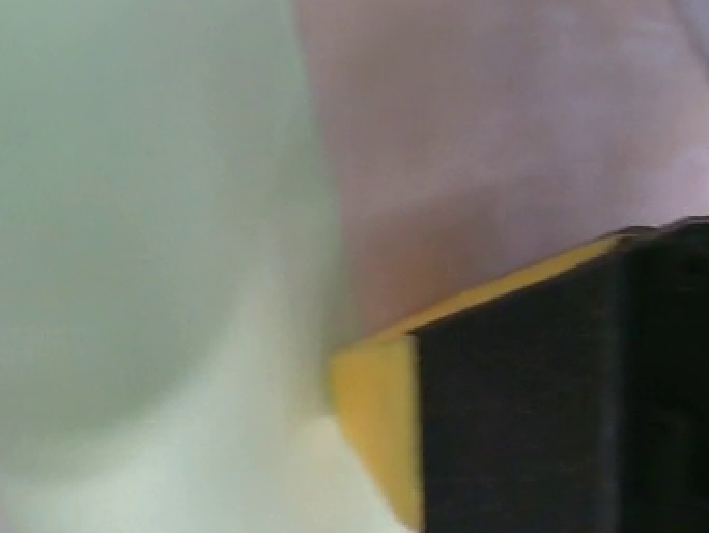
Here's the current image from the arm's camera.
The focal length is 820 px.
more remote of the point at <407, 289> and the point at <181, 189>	point at <407, 289>
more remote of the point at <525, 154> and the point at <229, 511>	point at <525, 154>
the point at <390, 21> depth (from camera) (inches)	7
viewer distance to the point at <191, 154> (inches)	6
